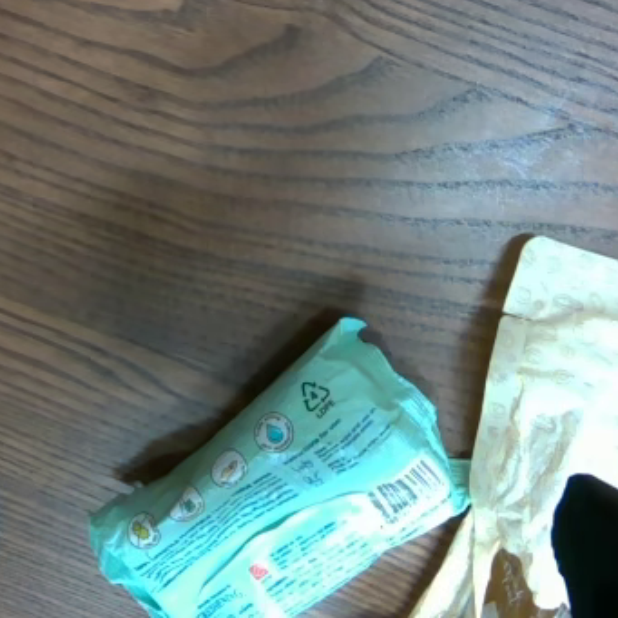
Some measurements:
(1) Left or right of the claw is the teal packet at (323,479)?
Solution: right
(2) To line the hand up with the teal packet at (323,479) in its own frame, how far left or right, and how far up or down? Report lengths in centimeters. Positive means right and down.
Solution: (1.9, 6.7)
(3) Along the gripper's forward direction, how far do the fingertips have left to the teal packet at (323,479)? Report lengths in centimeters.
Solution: 7.5
